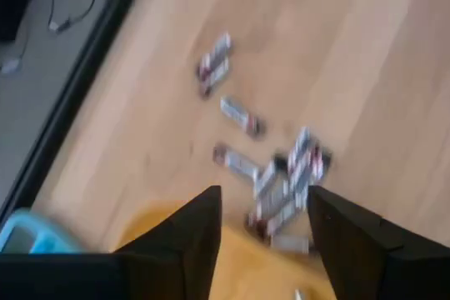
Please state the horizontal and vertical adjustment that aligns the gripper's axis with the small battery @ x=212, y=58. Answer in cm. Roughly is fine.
4 left, then 5 up

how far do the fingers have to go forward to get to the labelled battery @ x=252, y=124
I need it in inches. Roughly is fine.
6

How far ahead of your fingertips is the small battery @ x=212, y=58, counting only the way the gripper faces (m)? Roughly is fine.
0.21

